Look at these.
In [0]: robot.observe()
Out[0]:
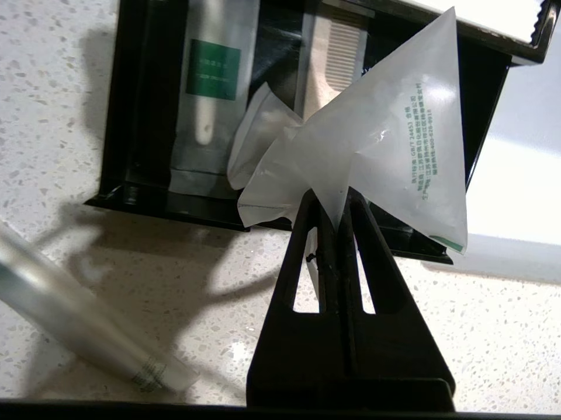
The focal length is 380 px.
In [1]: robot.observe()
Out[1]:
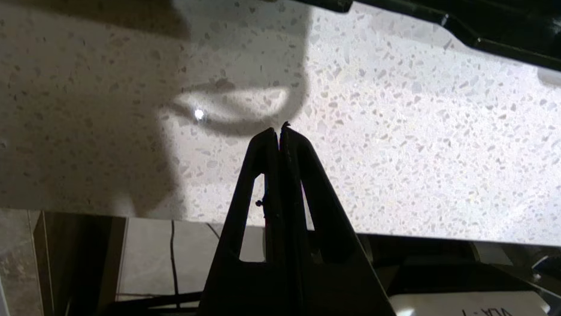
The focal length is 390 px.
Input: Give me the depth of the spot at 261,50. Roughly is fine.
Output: Roughly 17 cm.
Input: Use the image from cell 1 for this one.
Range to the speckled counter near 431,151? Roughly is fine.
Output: The speckled counter near 431,151 sits about 23 cm away.
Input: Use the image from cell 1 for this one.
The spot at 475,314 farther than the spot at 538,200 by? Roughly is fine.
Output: 14 cm farther.
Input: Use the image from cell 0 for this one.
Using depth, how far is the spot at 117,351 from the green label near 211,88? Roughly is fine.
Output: Looks like 19 cm.
